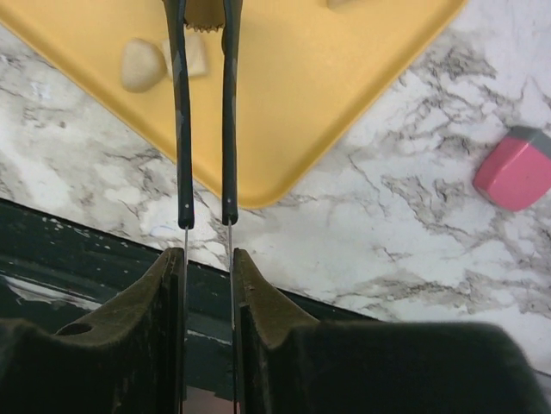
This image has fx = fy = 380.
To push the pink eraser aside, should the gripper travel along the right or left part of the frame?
right
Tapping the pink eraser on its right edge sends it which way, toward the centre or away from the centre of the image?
toward the centre
